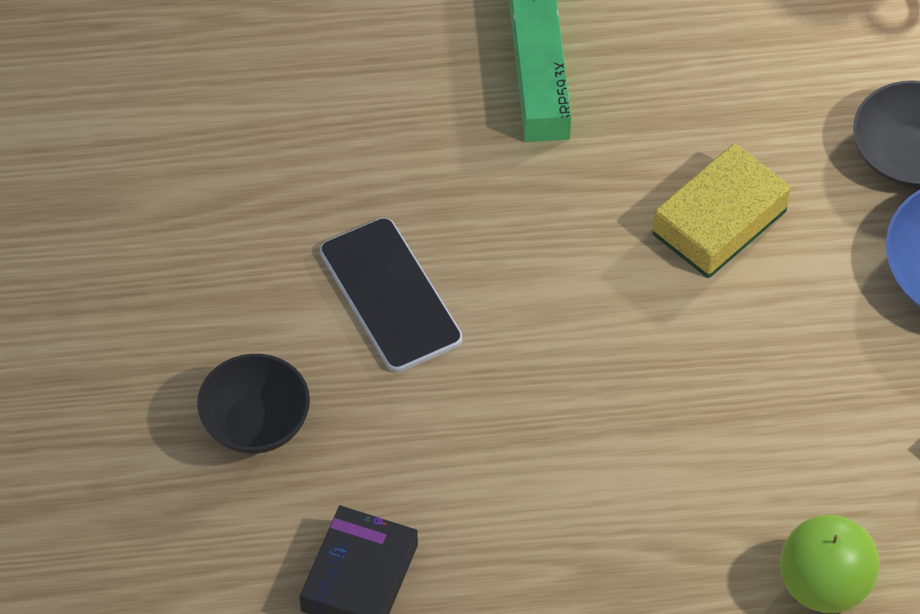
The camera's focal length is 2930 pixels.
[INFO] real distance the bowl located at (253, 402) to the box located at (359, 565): 20 centimeters
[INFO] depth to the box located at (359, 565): 249 centimeters
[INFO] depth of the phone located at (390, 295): 266 centimeters
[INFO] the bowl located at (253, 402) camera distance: 261 centimeters
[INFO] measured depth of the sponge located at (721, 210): 268 centimeters
